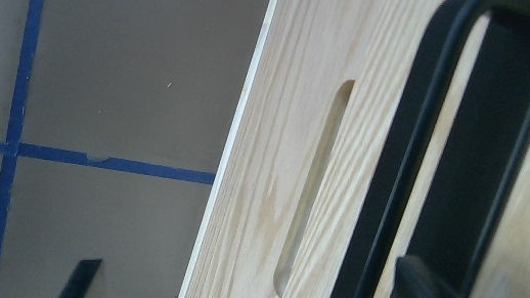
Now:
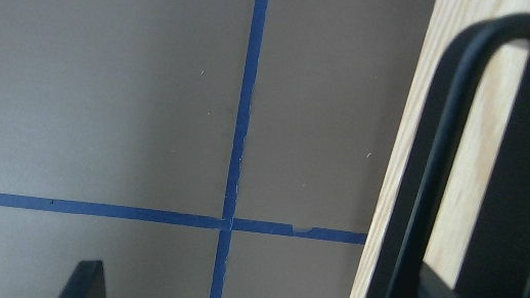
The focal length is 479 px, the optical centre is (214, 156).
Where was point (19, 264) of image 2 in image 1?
out of view
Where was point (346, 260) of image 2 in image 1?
[146, 193]
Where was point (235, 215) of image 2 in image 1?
[21, 140]
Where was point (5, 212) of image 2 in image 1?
out of view
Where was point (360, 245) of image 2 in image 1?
[161, 178]
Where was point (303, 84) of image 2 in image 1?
[100, 2]
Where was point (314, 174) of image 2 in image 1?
[111, 101]
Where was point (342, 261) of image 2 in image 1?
[139, 194]
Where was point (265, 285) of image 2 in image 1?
[55, 217]
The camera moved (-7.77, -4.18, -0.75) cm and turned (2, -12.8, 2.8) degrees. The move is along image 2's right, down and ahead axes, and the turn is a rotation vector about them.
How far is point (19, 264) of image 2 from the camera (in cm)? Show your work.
Match in image 1: out of view, so can't triangulate
Depth by eye ≈ 38.2 cm
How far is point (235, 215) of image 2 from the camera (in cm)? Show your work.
Match in image 1: (21, 140)
Lens distortion: small
With the camera's turn undone = (21, 140) rotated by (-2, 12.8, -2.8) degrees = (137, 164)
Disparity in x = 137 − 235 = -98 px
Pixels from centre = 137 − 214 = -77 px
Depth = (focal length × move right − pixels from centre × move ahead) / disparity = (479 × (-7.77) − (-77) × (-0.75)) / (-98) = (-3721.83 − 57.75) / (-98) = -3779.58 / (-98) = 38.6 cm
